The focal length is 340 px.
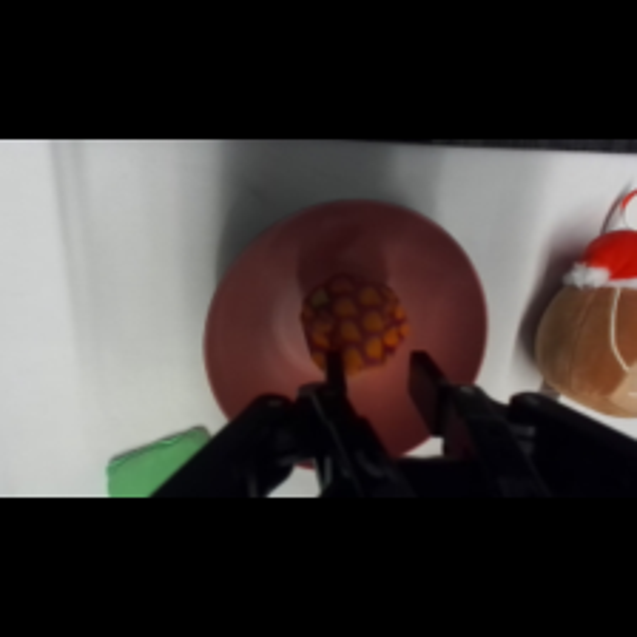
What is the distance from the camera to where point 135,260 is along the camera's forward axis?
9.23 inches

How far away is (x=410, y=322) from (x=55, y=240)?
0.825 ft

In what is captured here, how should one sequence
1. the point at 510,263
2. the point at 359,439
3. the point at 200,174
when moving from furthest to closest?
the point at 510,263, the point at 200,174, the point at 359,439

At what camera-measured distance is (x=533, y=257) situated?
0.273m

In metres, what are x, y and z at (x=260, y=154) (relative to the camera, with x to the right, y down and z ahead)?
(-0.039, -0.111, 0.227)

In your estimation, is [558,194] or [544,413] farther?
[558,194]

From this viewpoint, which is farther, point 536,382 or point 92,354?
point 536,382

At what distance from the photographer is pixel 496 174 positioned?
9.88 inches

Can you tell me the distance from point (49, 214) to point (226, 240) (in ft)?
0.361

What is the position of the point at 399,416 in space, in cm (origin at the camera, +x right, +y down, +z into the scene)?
(5.8, 6.9, 25.1)

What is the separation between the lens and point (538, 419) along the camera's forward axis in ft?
0.357

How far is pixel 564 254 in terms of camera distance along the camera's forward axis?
0.276 meters

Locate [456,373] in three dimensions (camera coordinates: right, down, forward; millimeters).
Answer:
(94, 35, 236)

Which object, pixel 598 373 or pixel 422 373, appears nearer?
pixel 422 373

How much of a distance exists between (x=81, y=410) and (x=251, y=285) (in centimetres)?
16.7

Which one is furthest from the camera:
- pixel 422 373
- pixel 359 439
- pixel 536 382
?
pixel 536 382

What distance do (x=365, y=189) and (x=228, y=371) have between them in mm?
156

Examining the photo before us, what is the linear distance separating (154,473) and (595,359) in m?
0.321

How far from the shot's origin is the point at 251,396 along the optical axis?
23.3 cm

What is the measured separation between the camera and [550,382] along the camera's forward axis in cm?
26.5

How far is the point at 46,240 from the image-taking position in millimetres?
224

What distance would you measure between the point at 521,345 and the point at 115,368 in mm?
327

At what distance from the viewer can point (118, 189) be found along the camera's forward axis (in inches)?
8.71
